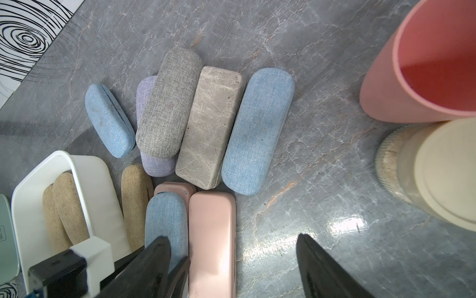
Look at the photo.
Would you say the white bin at pixel x=98, y=198 is less than 0.13 m from the gripper's fingertips?
A. No
B. Yes
Answer:
A. No
